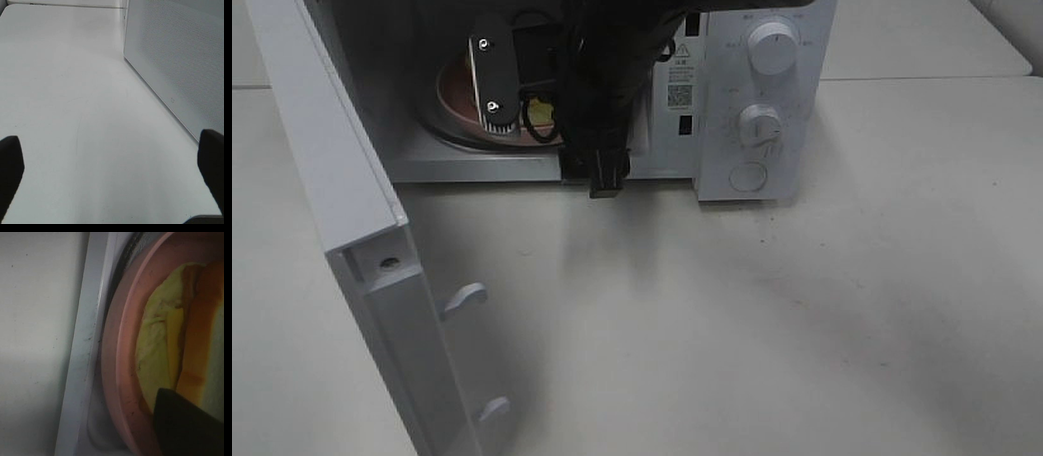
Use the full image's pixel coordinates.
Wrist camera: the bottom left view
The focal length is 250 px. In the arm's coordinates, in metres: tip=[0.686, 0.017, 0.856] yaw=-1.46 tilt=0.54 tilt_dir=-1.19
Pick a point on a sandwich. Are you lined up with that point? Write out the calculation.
Sandwich: at (167, 342)
Where the gripper would land: (9, 354)
Error right in the image ≈ 0.104 m
Error up in the image ≈ 0.014 m
Image right, in the arm's axes = (cos(yaw), sin(yaw)) = (cos(-1.46), sin(-1.46)) = (0.111, -0.994)
Image up, in the arm's axes = (-sin(yaw), cos(yaw)) = (0.994, 0.111)
Move = error right × image right + error up × image up = 0.104 × (0.111, -0.994) + 0.014 × (0.994, 0.111) = (0.025, -0.102) m
New position = tip + move = (0.686, 0.017) + (0.025, -0.102) = (0.711, -0.085) m
Distance to move = √(0.025² + (-0.102)²) = 0.105 m
Lined up (within 0.02 m)? 0.105 ≥ 0.02, so no
